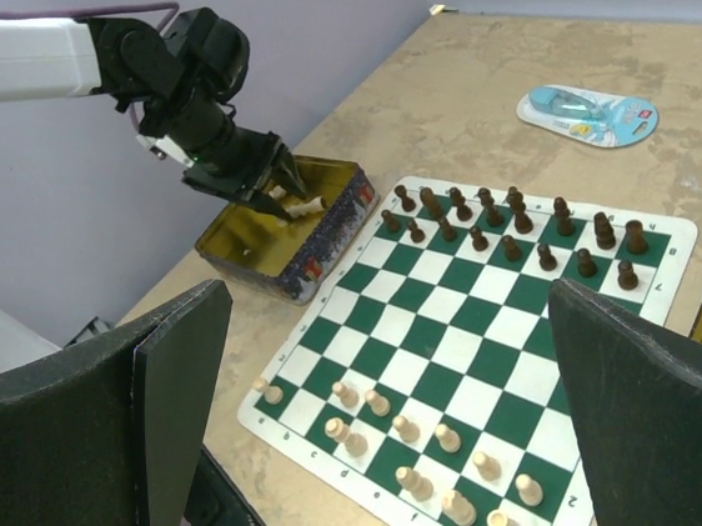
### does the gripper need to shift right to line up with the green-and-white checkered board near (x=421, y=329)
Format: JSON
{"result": true}

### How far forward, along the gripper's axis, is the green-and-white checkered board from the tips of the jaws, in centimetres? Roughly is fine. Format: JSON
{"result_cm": 17}

